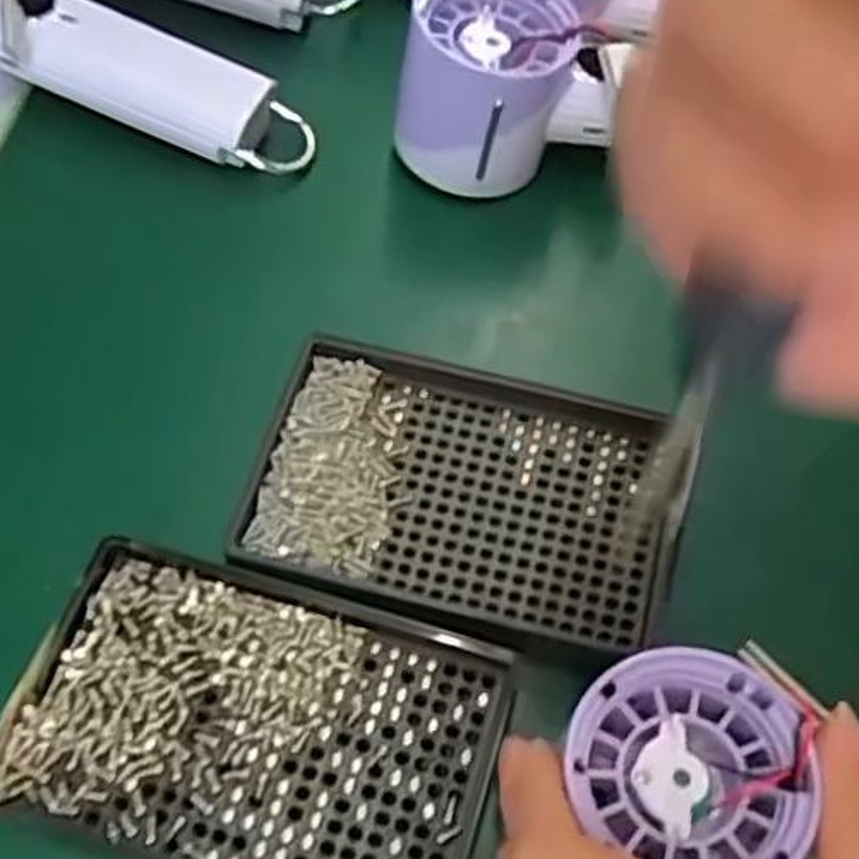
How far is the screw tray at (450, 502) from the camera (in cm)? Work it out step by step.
Edges: (264, 452), (674, 553)
Actual size ≈ 14.0 cm
Size in the image = √((674 - 264)² + (553 - 452)²) = 422 px
Focal length ≈ 950 px
Depth = focal length · actual size / size in the image = 950 · 14.0 / 422 = 31.5 cm
